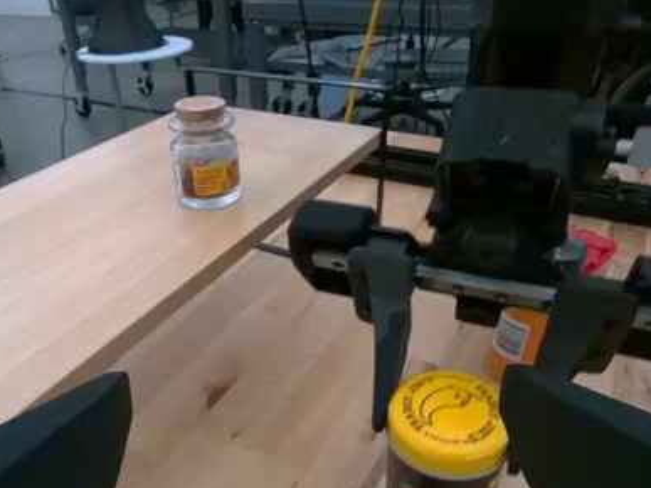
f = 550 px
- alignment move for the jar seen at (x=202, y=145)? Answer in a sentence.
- In its own frame, the gripper should go toward the jar seen at (x=202, y=145) by 0.050 meters to the left and 0.034 meters up.
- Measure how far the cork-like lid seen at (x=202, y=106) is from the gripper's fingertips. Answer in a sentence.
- From the end effector fingertips to the cork-like lid seen at (x=202, y=106) it is 0.250 meters.
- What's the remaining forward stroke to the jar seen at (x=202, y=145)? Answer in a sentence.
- Along the gripper's pointing direction, the jar seen at (x=202, y=145) lies ahead of the fingertips by 0.235 meters.
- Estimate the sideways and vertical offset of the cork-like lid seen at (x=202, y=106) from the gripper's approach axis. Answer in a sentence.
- The in-plane displacement from the gripper axis to the cork-like lid seen at (x=202, y=106) amounts to 0.049 meters to the left and 0.056 meters up.
